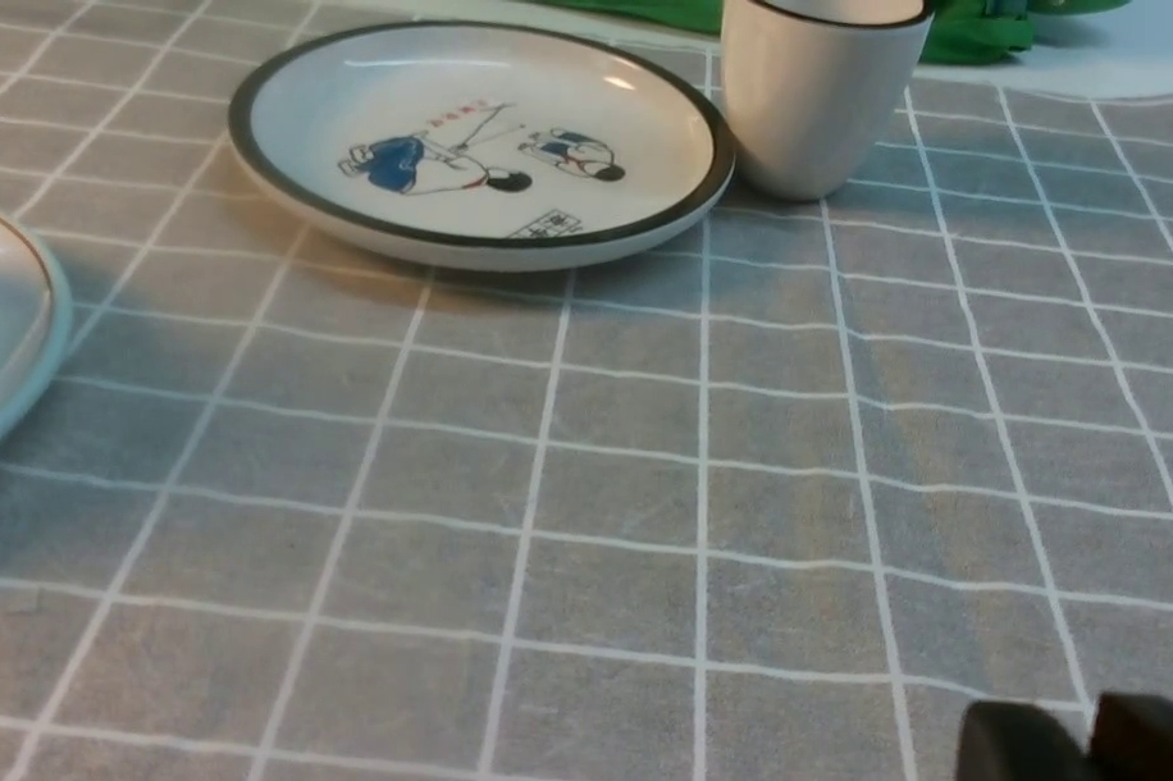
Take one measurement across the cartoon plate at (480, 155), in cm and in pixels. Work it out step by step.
Physical span: about 18.6 cm
Edge pixels: (226, 118), (728, 174)
Span in pixels = sqrt((728 - 226)^2 + (174 - 118)^2) = 505 px
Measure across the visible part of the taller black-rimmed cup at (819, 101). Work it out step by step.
Physical span: about 7.0 cm
Edge pixels: (720, 101), (899, 101)
Span in pixels = 899 - 720 = 179 px
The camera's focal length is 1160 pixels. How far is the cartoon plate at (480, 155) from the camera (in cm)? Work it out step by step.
Distance from the camera = focal length * physical span / span in pixels = 1160 * 18.6 / 505 = 42.7 cm
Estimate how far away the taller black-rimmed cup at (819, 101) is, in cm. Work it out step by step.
Distance from the camera = focal length * physical span / span in pixels = 1160 * 7.0 / 179 = 45.4 cm
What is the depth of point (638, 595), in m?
0.307
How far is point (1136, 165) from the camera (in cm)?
54.2
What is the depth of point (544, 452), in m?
0.345
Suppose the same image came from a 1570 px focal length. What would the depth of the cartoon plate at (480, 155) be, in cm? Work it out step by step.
Distance from the camera = focal length * physical span / span in pixels = 1570 * 18.6 / 505 = 57.8 cm
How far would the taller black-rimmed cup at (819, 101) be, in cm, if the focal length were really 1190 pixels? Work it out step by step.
Distance from the camera = focal length * physical span / span in pixels = 1190 * 7.0 / 179 = 46.5 cm
